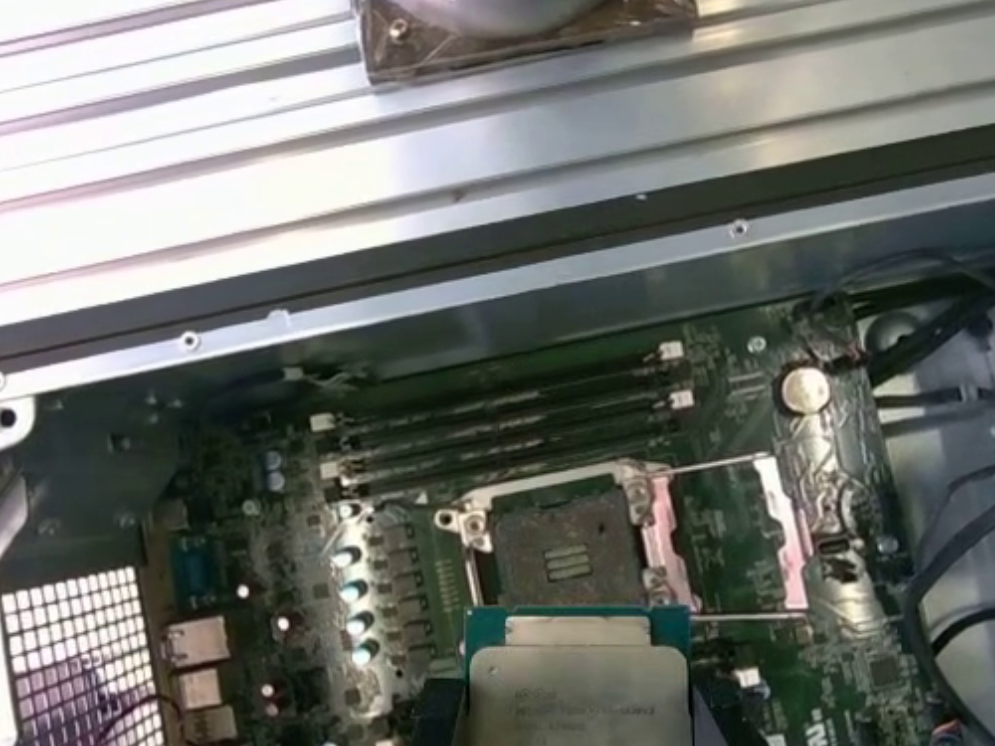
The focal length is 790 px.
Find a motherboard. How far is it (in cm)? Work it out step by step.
Pixel: (691, 464)
Opposite edges: (170, 630), (899, 540)
Size in the image = √((899 - 170)² + (630 - 540)²) = 735 px
Physical size ≈ 29.9 cm
Depth = focal length × physical size / size in the image = 790 × 29.9 / 735 = 32.1 cm
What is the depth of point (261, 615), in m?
0.34
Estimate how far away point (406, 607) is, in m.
0.33
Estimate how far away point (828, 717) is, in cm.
32.8
